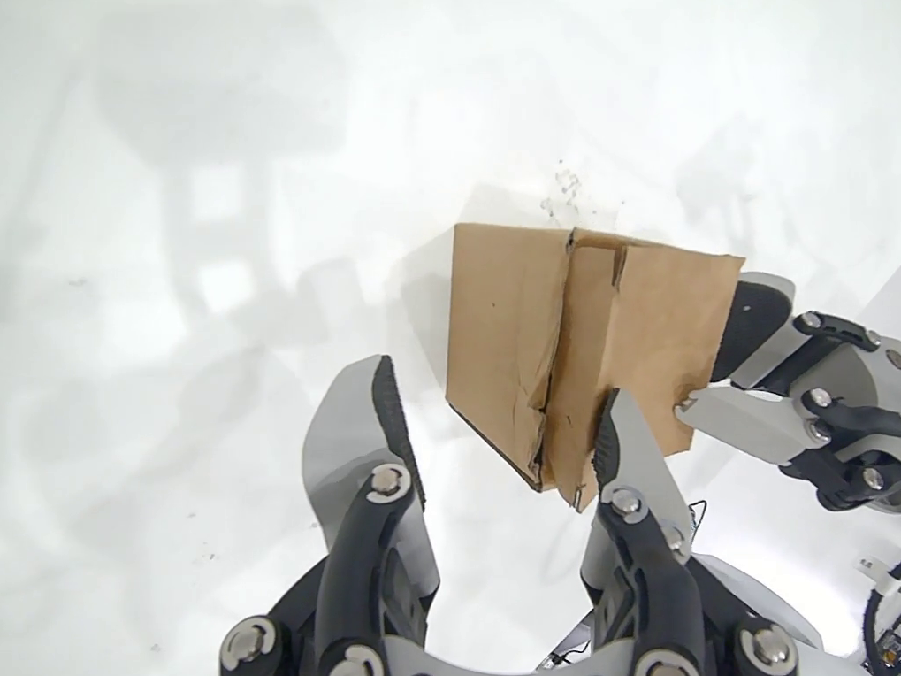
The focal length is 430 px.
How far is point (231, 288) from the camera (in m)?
0.144
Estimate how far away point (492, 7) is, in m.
0.146
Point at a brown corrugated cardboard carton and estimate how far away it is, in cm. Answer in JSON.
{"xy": [559, 318], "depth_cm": 12.9}
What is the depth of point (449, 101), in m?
0.153
